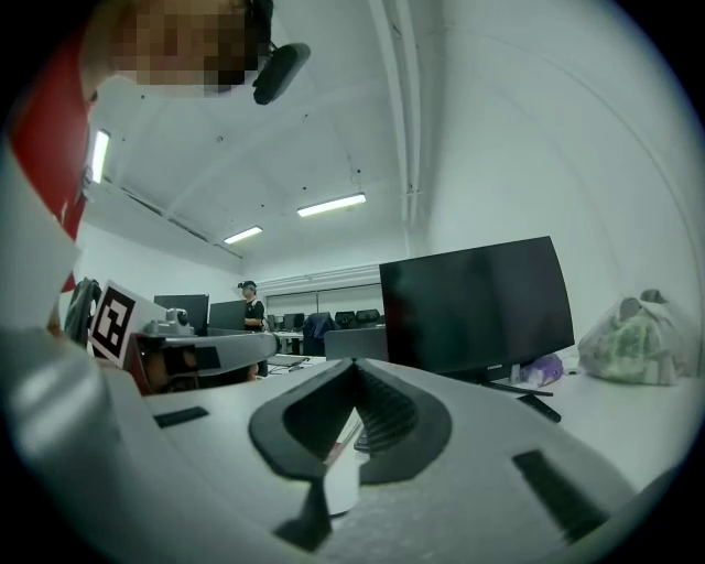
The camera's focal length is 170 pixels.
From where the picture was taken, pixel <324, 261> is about 390.5 cm away.
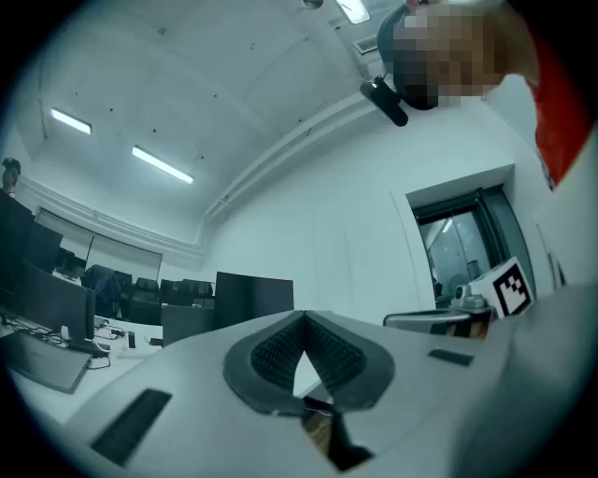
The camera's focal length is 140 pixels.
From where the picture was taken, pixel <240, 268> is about 212.5 cm away.
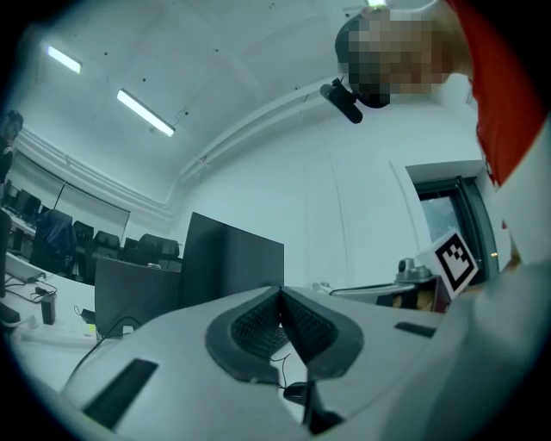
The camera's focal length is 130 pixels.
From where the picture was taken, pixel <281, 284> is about 75.2 cm away.
